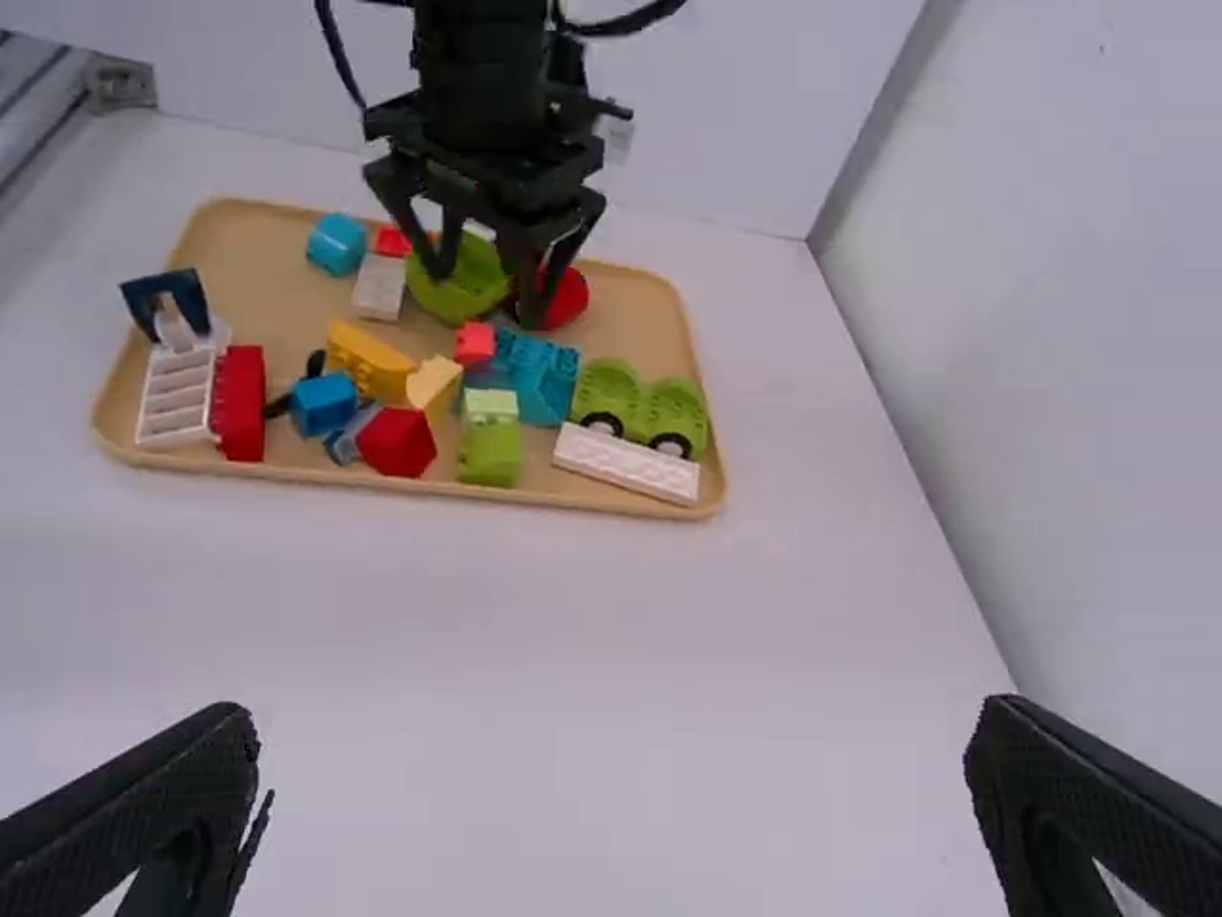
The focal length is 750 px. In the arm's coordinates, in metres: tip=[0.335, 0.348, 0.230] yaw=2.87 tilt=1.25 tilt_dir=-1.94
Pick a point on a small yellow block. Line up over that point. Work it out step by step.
Small yellow block: at (434, 383)
Spot straight below the gripper: below the image
Error right in the image: about -0.053 m
Error up in the image: about 0.318 m
Image right, in the arm's axes = (cos(yaw), sin(yaw)) = (cos(2.87), sin(2.87)) = (-0.963, 0.268)
Image up, in the arm's axes = (-sin(yaw), cos(yaw)) = (-0.268, -0.963)
Move = error right * image right + error up * image up = -0.053 * (-0.963, 0.268) + 0.318 * (-0.268, -0.963) = (-0.034, -0.320) m
Target = tip + move = (0.335, 0.348) + (-0.034, -0.320) = (0.301, 0.028) m
Length of the move = sqrt((-0.034)^2 + (-0.320)^2) = 0.322 m
Lined up already (within 0.02 m)? 0.322 >= 0.02, so no
